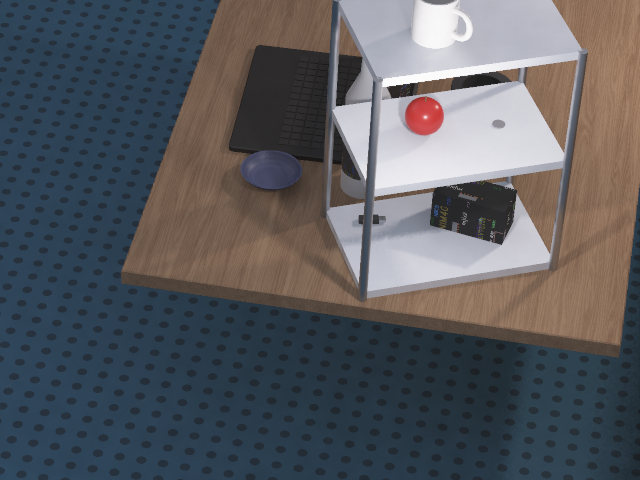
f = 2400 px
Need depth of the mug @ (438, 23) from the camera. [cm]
363 cm
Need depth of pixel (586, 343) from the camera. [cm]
384 cm
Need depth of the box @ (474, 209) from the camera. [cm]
395 cm
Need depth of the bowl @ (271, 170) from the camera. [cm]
412 cm
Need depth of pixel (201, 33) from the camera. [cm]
547 cm
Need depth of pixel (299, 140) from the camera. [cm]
417 cm
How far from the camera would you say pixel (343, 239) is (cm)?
397 cm
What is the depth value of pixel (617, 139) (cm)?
423 cm
